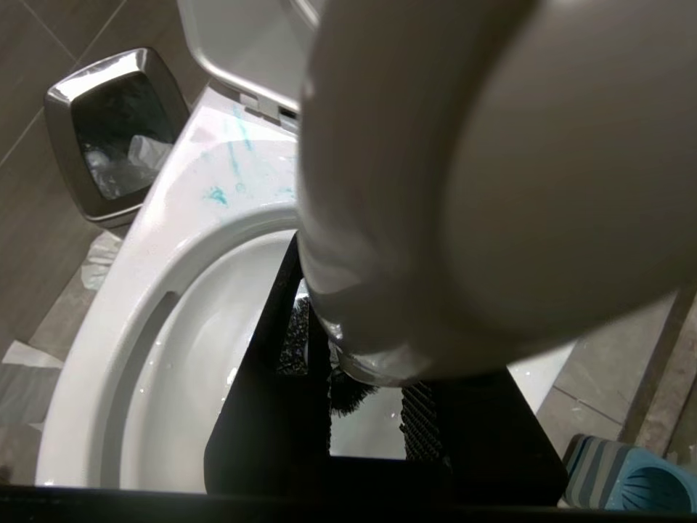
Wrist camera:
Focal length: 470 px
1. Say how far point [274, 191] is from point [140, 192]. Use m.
approx. 0.251 meters
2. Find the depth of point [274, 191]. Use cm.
approx. 43.1 centimeters
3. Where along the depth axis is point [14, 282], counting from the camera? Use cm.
approx. 73.4 centimeters
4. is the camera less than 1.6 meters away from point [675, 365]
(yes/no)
yes
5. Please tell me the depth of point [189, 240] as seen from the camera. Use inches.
approx. 16.8 inches
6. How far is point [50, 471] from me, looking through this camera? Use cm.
approx. 37.8 centimeters
